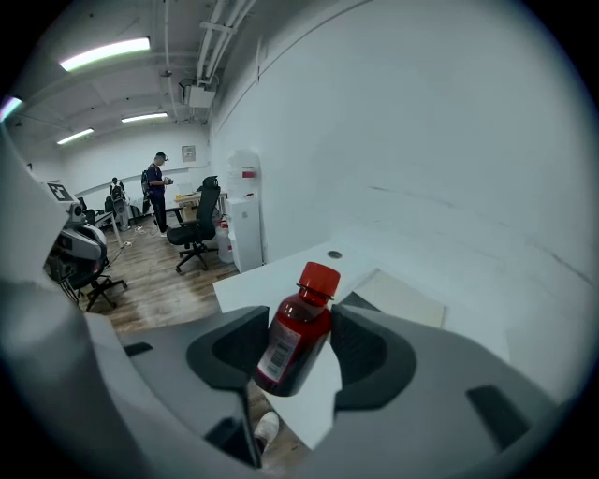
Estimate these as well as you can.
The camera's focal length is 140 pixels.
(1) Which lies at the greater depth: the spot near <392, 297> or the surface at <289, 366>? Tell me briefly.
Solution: That would be the spot near <392, 297>.
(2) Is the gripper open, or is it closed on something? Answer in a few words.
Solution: Closed on an object
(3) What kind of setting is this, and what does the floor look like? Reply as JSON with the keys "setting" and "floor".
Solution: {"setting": "indoor office or workshop", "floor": "brown wood-look planks"}
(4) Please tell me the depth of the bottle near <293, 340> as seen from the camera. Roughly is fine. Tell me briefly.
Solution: Depth: 8 cm.
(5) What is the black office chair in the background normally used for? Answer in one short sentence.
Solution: It is used for sitting on, usually at a desk.
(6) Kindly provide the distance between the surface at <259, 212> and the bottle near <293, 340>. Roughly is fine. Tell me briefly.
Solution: I get 135 cm.
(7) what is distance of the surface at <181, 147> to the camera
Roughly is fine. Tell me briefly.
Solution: It's roughly 285 cm from the lens.
